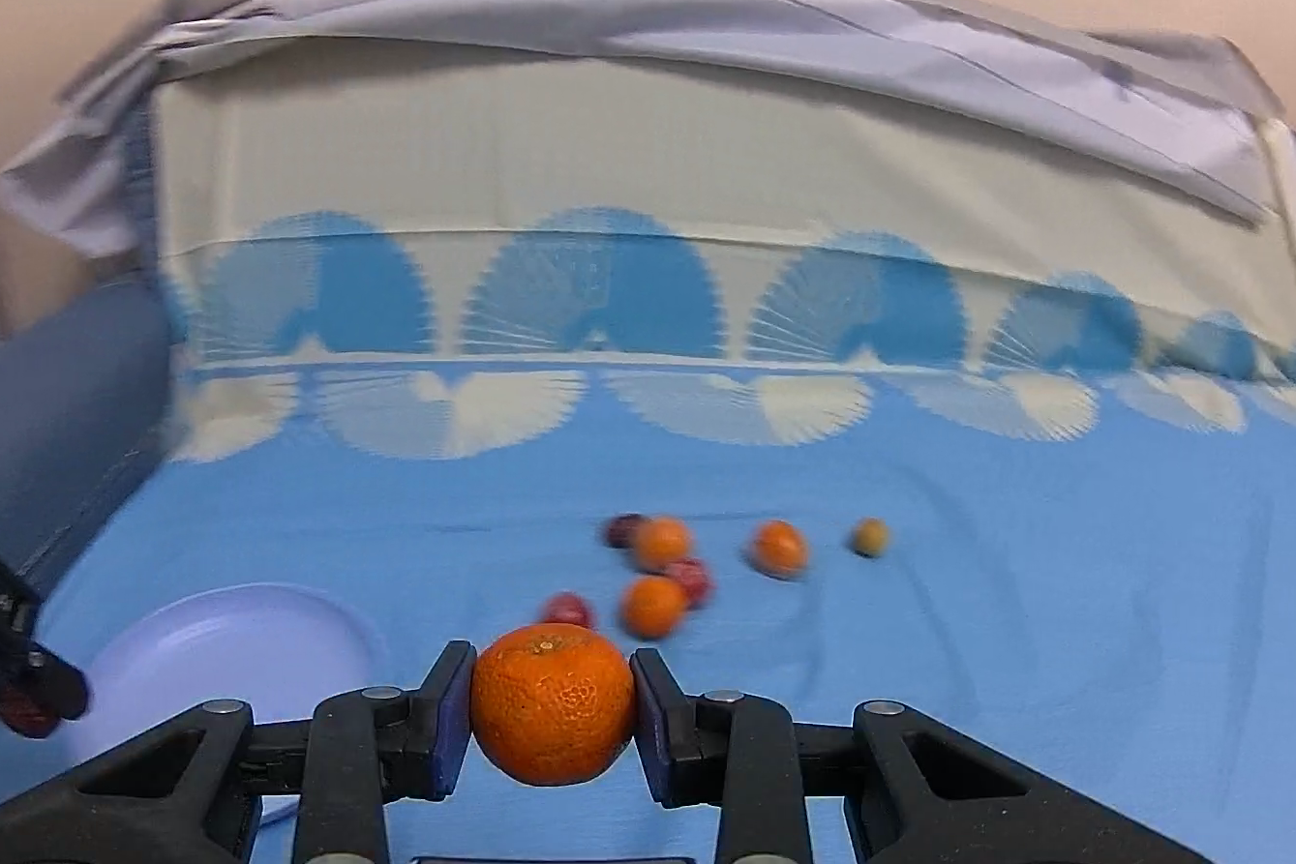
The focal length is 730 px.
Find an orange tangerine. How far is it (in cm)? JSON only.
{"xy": [554, 703], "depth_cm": 12.1}
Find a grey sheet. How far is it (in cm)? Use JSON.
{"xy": [658, 39], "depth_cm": 61.7}
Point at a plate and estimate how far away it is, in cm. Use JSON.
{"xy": [242, 658], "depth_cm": 41.9}
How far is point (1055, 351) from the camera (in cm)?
72.6
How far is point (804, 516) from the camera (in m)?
0.533
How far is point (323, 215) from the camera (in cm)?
68.9
